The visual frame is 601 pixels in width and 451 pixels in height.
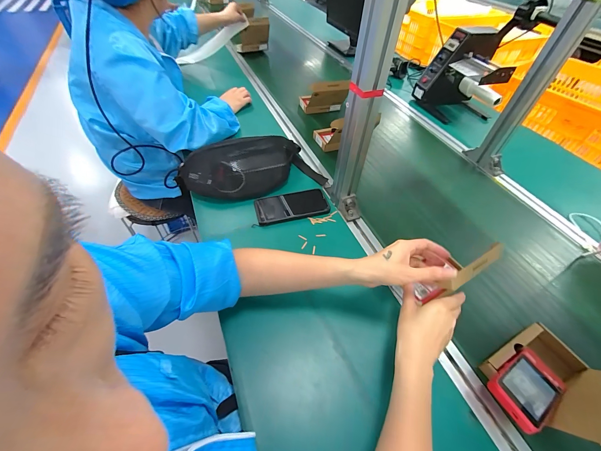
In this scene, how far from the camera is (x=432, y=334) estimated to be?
0.337 meters

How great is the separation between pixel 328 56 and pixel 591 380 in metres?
1.529

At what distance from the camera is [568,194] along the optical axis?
80.9 cm

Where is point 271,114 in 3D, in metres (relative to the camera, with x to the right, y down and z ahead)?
(-0.101, -0.384, 0.910)

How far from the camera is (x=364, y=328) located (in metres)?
0.436

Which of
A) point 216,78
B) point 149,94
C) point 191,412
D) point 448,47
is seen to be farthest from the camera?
point 216,78

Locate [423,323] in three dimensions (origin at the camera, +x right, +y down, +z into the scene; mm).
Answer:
(163, 129, 348)

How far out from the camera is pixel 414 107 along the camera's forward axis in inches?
39.80

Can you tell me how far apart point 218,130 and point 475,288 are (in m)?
0.711

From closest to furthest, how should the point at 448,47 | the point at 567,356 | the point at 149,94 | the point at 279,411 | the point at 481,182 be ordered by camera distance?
the point at 279,411 < the point at 567,356 < the point at 149,94 < the point at 481,182 < the point at 448,47

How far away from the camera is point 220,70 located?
1.107 m

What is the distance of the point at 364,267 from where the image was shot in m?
0.373

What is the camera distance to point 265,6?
2024 millimetres

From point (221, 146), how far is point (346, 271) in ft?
1.340

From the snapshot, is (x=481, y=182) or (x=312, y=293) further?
(x=481, y=182)

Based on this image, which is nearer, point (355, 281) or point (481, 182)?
point (355, 281)

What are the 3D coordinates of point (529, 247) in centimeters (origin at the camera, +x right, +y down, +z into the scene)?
(50.0, 4.7, 57.3)

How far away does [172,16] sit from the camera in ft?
3.173

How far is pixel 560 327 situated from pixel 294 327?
1.594 ft

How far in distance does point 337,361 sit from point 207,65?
121.2 centimetres

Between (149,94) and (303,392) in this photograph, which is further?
(149,94)

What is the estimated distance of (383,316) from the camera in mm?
447

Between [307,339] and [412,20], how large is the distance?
217.6 cm
